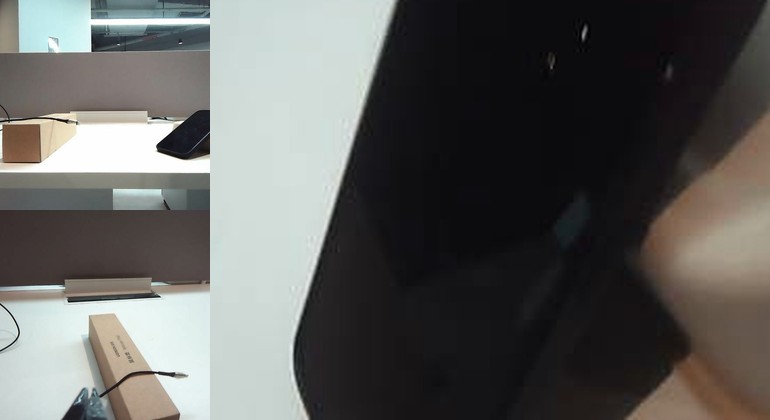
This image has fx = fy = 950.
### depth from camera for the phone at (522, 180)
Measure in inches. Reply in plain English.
The phone at (522, 180) appears at a camera distance of 6.2 in.

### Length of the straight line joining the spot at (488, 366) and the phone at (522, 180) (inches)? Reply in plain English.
Measured in 3D, the distance from the spot at (488, 366) to the phone at (522, 180) is 1.3 in.

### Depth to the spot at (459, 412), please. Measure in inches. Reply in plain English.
From the viewpoint of this photo, the spot at (459, 412) is 6.7 in away.

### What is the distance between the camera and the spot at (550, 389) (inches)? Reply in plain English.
The depth of the spot at (550, 389) is 6.3 in.

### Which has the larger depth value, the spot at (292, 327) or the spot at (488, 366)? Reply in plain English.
Seen from the camera, of the spot at (292, 327) and the spot at (488, 366) the further one is the spot at (292, 327).

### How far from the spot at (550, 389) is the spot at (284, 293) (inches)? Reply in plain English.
The straight-line distance between the spot at (284, 293) and the spot at (550, 389) is 5.5 in.

